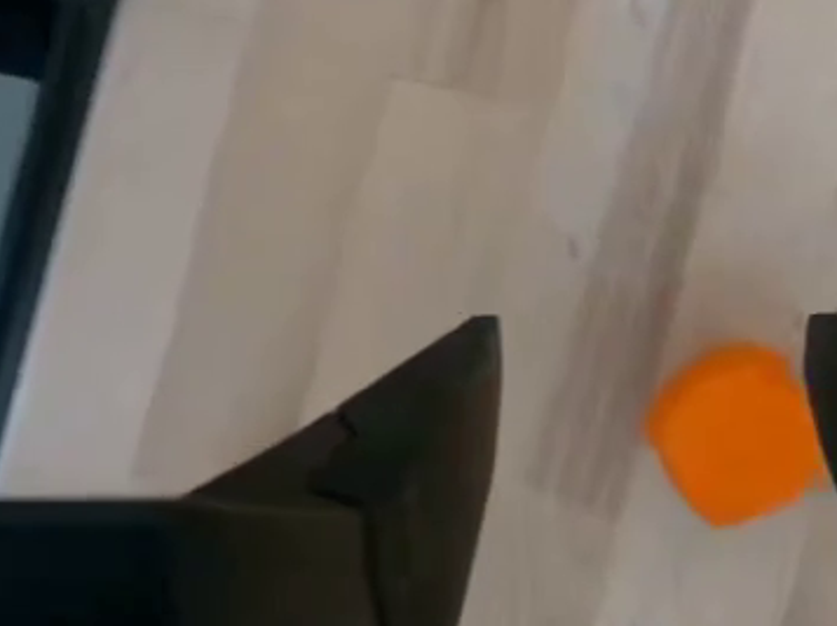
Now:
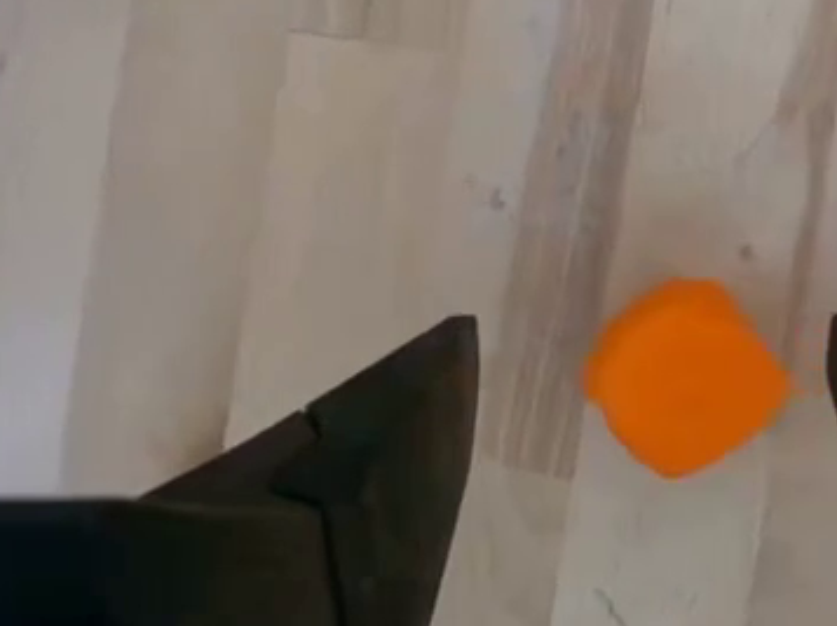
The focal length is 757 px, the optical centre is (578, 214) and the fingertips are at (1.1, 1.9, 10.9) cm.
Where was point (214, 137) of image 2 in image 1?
[312, 164]
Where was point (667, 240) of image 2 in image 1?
[731, 303]
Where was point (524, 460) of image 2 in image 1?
[574, 494]
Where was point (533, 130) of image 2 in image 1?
[612, 186]
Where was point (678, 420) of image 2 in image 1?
[728, 473]
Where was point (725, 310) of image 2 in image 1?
[778, 376]
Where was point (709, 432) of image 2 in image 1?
[761, 488]
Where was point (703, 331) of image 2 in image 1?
[765, 394]
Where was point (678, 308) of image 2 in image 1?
[736, 370]
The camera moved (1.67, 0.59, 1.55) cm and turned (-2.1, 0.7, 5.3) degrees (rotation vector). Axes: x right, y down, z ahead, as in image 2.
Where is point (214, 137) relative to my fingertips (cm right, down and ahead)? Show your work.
In image 1: (312, 164)
Lens distortion: small
Corrected for the turn = (312, 164) rotated by (2.1, -0.7, -5.3) degrees = (296, 161)
Shift in x = 296 - 214 = 82 px
Pixels from centre = 296 - 578 = -282 px
Depth = (focal length * move right - pixels from centre * move ahead) / shift = (757 * 1.67 - (-282) * 1.55) / 82 = (1264.19 - (-437.1)) / 82 = 1701.29 / 82 = 20.7 cm
Right of the camera = (x - centre x) * depth / focal length = (214 - 578) * 20.7 / 757 = -10.0 cm
Down from the camera = (y - centre y) * depth / focal length = (137 - 214) * 20.7 / 757 = -2.1 cm
From the fingertips = (right, down, depth) - fingertips = (-10.0, -2.1, 20.7) - (1.1, 1.9, 10.9) = (-11.1, -4.0, 9.8) cm
Is that point where the fingertips would close? no
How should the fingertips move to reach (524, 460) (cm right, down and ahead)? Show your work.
In image 1: (574, 494)
Lens distortion: small
Corrected for the turn = (574, 494) rotated by (2.1, -0.7, -5.3) degrees = (589, 462)
Shift in x = 589 - 524 = 65 px
Pixels from centre = 589 - 578 = 11 px
Depth = (focal length * move right - pixels from centre * move ahead) / shift = (757 * 1.67 - 11 * 1.55) / 65 = (1264.19 - 17.05) / 65 = 1247.14 / 65 = 19.2 cm
Right of the camera = (x - centre x) * depth / focal length = (524 - 578) * 19.2 / 757 = -1.4 cm
Down from the camera = (y - centre y) * depth / focal length = (460 - 214) * 19.2 / 757 = 6.2 cm
From the fingertips = (right, down, depth) - fingertips = (-1.4, 6.2, 19.2) - (1.1, 1.9, 10.9) = (-2.5, 4.3, 8.3) cm
Is that point where the fingertips would close? no
